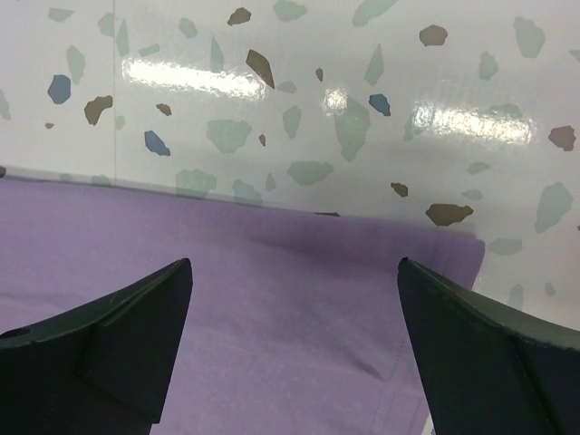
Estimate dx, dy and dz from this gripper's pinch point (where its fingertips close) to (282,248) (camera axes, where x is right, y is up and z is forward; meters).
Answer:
(-0.006, 0.005, 0.030)

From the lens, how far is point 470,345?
87mm

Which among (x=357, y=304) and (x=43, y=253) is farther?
(x=43, y=253)

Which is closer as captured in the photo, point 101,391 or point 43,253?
point 101,391

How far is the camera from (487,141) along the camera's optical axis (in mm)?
146

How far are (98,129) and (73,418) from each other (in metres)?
0.149

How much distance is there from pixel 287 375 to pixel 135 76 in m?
0.176

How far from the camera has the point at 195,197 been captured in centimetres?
18.0

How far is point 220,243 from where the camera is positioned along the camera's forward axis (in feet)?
0.609

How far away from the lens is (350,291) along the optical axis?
0.180 meters

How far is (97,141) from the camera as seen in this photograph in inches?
7.15

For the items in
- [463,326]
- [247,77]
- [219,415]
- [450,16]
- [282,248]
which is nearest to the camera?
[463,326]

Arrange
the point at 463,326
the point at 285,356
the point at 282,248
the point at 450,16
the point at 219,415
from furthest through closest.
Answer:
the point at 219,415 → the point at 285,356 → the point at 282,248 → the point at 450,16 → the point at 463,326

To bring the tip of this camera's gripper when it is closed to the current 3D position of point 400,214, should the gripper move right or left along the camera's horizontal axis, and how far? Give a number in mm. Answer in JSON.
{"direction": "right", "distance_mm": 48}

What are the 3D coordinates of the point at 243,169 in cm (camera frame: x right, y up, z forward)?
(-2.6, 2.5, 17.1)

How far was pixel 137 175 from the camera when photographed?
0.183 m

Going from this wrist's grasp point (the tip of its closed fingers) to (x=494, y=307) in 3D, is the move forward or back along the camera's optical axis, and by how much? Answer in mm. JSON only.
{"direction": "back", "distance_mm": 58}

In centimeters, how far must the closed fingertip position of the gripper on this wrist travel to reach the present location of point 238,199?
4.8

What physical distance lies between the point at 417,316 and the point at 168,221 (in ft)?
0.431

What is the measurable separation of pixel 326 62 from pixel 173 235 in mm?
115

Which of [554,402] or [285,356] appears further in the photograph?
[285,356]

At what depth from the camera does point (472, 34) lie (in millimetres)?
136

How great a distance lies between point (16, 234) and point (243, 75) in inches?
6.68

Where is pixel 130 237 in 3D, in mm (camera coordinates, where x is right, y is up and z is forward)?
(-92, -8, 195)

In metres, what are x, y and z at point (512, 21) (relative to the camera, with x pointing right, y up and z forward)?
(0.081, 0.076, 0.132)

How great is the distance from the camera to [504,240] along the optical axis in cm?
15.7

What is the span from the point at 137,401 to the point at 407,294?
3.83 inches
